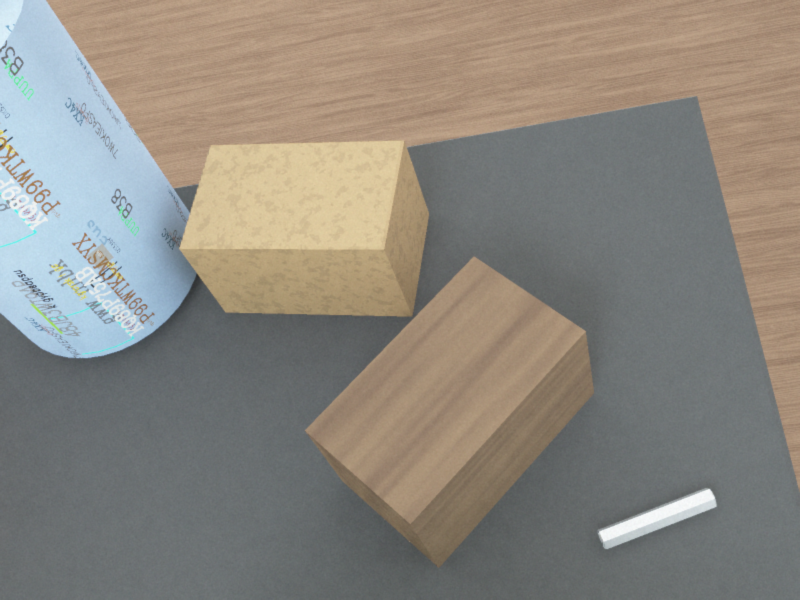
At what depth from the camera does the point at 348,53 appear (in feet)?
5.582

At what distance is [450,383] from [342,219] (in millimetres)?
67

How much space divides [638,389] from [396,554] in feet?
0.293

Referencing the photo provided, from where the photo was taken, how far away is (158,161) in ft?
5.480

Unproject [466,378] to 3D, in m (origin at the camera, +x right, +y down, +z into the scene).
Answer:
(0.019, 0.022, 0.282)

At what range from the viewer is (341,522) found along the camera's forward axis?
311 millimetres

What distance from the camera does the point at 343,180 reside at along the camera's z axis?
12.77 inches

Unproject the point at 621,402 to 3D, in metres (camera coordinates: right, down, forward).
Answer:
(0.068, 0.031, 0.311)

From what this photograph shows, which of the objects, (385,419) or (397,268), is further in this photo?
(397,268)

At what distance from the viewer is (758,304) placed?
1.303 metres

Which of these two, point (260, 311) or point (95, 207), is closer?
point (95, 207)

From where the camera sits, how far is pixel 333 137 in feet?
5.289

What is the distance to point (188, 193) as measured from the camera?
0.395 metres

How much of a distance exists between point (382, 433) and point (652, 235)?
12.2 centimetres

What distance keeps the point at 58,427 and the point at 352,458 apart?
0.425 ft

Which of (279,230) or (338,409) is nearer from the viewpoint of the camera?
(338,409)

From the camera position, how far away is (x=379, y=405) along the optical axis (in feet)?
0.930
